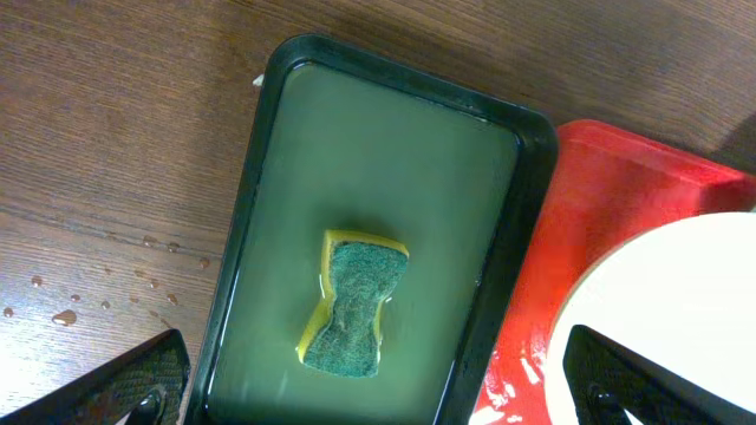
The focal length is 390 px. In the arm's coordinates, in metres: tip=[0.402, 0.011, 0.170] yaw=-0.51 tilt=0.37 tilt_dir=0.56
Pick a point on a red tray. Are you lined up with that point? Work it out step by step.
Red tray: at (631, 184)
Spot straight below the gripper: (332, 232)
Gap right in the picture ≈ 0.241 m
Gap up in the picture ≈ 0.032 m
Picture right, in the arm's axes = (cos(yaw), sin(yaw)) = (cos(-0.51), sin(-0.51)) = (0.873, -0.488)
Picture up, in the arm's axes = (-sin(yaw), cos(yaw)) = (0.488, 0.873)
Move = gap right * picture right + gap up * picture up = 0.241 * (0.873, -0.488) + 0.032 * (0.488, 0.873) = (0.226, -0.090) m
Target = tip + move = (0.402, 0.011) + (0.226, -0.090) = (0.628, -0.079) m
Distance to move = sqrt(0.226^2 + (-0.090)^2) = 0.243 m
Lined up (within 0.02 m)? 0.243 >= 0.02, so no
